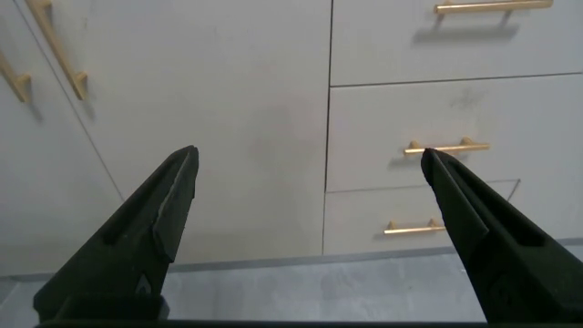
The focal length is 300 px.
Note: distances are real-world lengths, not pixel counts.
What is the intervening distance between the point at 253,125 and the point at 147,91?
0.523 feet

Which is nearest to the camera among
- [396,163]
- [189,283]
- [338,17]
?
[338,17]

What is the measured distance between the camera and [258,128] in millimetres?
469

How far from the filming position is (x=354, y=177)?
53.6 centimetres

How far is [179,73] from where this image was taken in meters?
0.41

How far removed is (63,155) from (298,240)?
0.46 m

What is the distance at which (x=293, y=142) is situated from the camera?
488mm

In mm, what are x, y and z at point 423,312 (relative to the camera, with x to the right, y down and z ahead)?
(299, 341, 682)

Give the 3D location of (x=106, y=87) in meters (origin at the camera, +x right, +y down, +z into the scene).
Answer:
(-0.264, -0.108, 0.422)

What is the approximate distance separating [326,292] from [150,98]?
0.58 m

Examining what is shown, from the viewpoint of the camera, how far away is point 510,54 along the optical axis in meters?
0.43

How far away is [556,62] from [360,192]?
0.35 m

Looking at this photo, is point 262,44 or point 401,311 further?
point 401,311

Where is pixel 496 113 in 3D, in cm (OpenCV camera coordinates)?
(32.9, -8.1, 48.2)

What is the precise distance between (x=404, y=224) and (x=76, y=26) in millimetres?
640

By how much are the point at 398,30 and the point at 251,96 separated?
0.22 m

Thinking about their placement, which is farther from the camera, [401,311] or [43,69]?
[401,311]

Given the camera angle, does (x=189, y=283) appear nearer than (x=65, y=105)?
No

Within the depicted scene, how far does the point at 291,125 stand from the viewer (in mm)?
468

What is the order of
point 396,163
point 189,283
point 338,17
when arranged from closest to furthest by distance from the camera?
point 338,17 → point 396,163 → point 189,283

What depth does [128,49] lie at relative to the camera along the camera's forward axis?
1.283 ft

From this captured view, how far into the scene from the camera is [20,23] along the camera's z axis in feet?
1.21

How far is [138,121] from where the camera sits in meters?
0.46
